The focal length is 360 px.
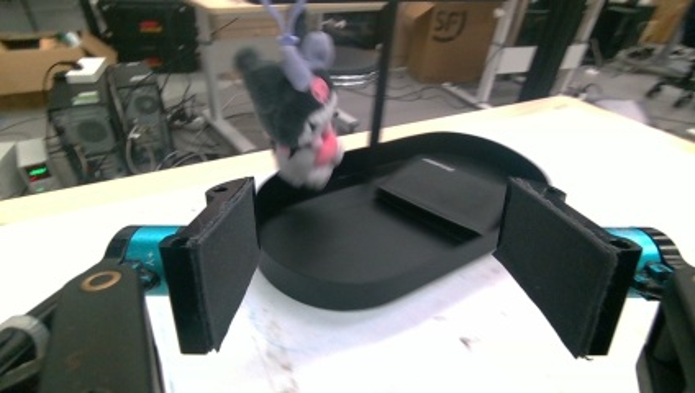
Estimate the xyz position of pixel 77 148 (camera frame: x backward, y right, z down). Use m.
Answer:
(-1.188, -0.909, -0.164)

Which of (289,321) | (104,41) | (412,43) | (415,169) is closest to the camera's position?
(289,321)

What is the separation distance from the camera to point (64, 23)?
2301 mm

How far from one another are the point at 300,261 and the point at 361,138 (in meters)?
0.250

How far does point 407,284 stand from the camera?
0.820ft

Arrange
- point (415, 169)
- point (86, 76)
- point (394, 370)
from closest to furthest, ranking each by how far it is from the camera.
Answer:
point (394, 370), point (415, 169), point (86, 76)

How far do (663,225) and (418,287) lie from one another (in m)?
0.279

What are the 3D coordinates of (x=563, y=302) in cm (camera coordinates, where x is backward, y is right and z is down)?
(-8.0, 4.9, 2.4)

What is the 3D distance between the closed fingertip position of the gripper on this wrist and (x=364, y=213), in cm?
22.0

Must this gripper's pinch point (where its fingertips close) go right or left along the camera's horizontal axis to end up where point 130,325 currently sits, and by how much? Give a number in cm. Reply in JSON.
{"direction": "left", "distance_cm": 4.2}

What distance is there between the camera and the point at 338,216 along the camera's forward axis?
326 mm

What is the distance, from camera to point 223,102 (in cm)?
203.4

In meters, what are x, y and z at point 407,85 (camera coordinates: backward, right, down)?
(-2.493, 0.417, -0.777)

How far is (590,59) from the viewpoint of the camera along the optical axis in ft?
10.878

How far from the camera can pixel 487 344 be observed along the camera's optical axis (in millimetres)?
232

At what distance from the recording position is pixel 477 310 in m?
0.254

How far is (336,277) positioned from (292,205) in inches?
3.67

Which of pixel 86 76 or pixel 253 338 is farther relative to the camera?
pixel 86 76

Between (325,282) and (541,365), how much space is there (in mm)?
146

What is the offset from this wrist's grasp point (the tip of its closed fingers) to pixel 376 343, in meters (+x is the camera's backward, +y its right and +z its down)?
(-0.115, 0.009, 0.087)

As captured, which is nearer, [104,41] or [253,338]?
[253,338]

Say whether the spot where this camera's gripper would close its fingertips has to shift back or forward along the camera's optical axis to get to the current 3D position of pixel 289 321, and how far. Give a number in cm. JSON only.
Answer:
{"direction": "forward", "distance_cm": 12.3}

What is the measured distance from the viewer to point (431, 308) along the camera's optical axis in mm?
252

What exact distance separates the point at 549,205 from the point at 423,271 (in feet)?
0.569

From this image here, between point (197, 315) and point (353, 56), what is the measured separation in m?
1.201

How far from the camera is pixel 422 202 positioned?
0.327m

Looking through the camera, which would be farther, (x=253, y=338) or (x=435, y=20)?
(x=435, y=20)
